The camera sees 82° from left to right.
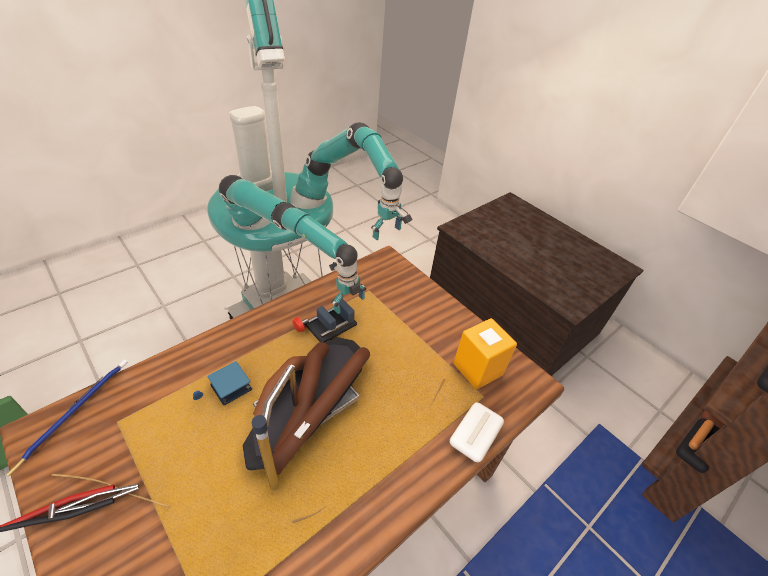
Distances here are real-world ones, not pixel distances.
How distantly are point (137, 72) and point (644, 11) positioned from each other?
270.6cm

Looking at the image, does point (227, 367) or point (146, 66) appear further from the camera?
point (146, 66)

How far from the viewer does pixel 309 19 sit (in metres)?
3.055

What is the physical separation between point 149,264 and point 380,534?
2452mm

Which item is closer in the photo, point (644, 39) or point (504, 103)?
point (644, 39)

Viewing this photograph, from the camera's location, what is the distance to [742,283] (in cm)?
220.7

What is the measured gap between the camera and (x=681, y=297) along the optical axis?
246.8 cm

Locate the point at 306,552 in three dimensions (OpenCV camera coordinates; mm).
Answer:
(-195, 666, 1111)

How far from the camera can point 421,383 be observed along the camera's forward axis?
1490mm

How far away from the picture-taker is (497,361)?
1421 mm

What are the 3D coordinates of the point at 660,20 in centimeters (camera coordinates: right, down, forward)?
(127.1, -123.0, 202.9)

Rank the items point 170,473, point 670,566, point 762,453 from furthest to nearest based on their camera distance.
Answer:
1. point 670,566
2. point 762,453
3. point 170,473

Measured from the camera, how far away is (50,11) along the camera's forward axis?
218.8 cm

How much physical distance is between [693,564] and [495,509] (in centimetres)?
82.3

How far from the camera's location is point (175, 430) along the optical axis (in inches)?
51.44

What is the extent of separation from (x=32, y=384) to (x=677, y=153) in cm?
342.5

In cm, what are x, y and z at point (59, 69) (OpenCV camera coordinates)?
(-172.1, -115.9, 234.0)

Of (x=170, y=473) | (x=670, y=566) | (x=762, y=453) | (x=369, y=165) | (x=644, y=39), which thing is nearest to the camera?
(x=170, y=473)

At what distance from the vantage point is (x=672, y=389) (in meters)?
2.497

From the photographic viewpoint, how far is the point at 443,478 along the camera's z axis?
1272mm

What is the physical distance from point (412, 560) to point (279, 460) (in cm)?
97.4

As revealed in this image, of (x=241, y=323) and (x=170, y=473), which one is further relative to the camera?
(x=241, y=323)

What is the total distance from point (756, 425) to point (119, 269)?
326.6 centimetres
